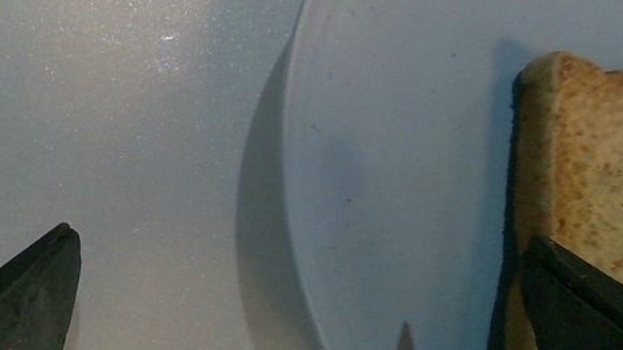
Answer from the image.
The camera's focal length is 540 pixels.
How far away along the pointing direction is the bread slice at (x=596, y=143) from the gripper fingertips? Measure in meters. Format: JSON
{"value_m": 0.043}
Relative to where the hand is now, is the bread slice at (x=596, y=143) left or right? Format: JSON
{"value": "right"}
